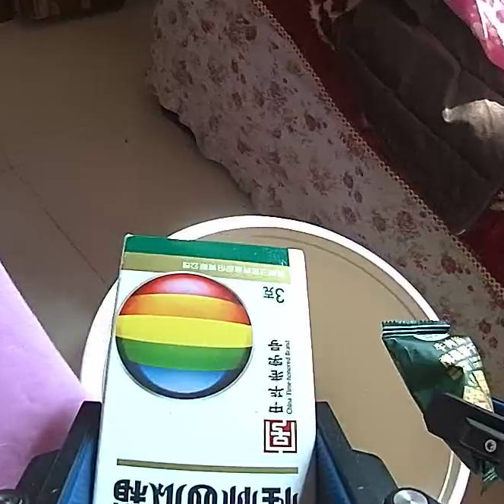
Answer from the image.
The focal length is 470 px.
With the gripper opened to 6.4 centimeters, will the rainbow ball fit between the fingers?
yes
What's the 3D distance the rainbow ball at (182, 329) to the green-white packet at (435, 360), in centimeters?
14.1 centimeters
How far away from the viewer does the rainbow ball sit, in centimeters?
11.2 centimeters
